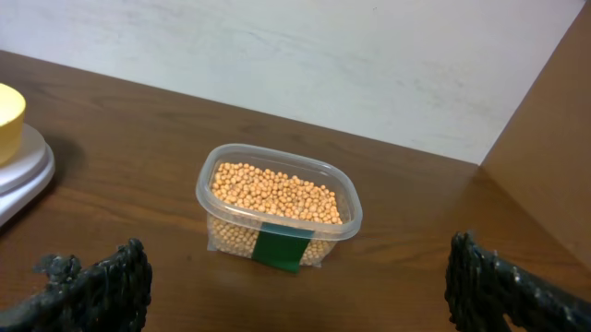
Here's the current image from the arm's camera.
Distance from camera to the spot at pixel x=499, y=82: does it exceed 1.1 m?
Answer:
nope
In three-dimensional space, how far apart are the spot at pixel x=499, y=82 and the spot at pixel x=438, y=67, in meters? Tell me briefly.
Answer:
Best guess: 0.148 m.
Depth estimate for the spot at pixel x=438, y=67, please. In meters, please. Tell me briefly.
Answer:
Estimated at 0.598 m.
